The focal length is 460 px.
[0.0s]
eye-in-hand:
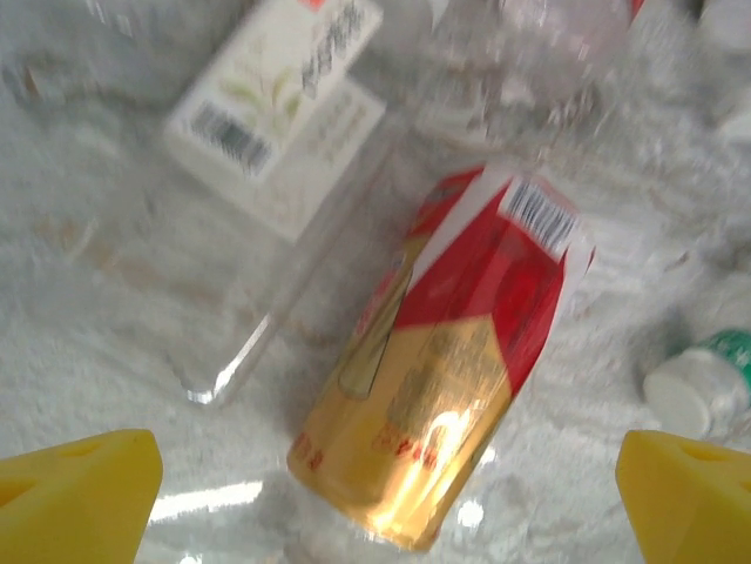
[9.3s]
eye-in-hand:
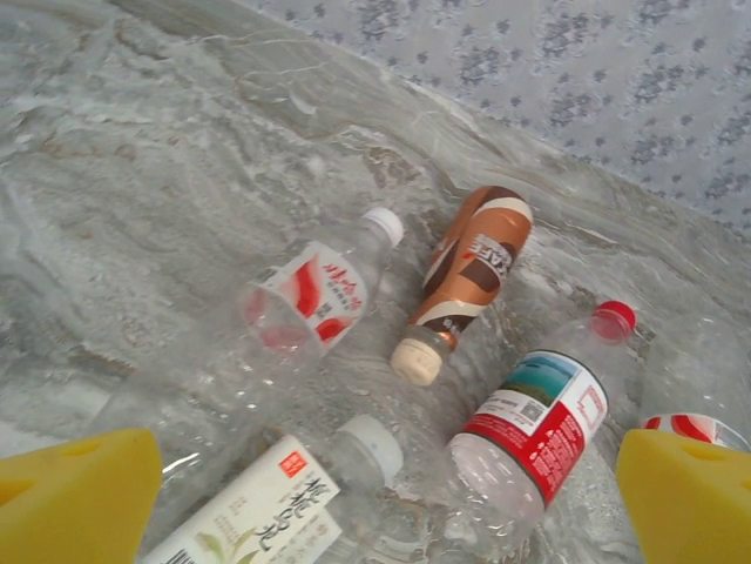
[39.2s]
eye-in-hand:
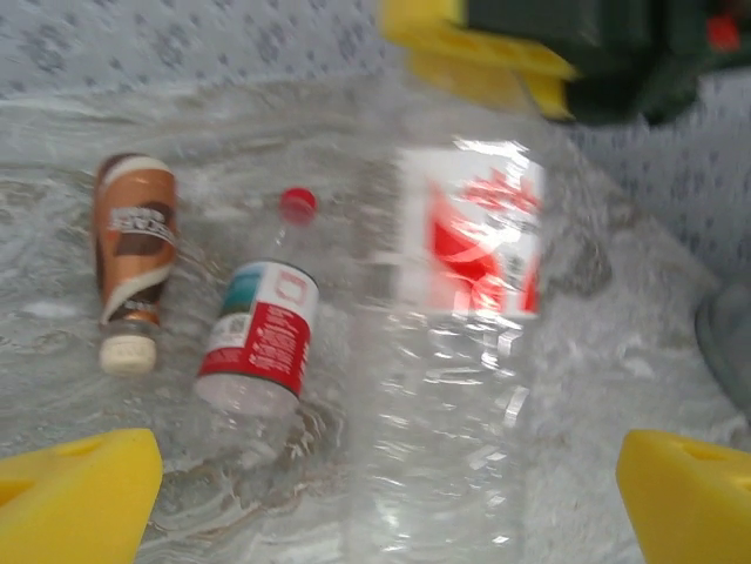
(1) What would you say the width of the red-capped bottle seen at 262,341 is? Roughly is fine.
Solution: 0.06 m
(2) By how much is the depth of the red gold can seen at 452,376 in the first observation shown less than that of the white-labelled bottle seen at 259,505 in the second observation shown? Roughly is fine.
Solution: 0.05 m
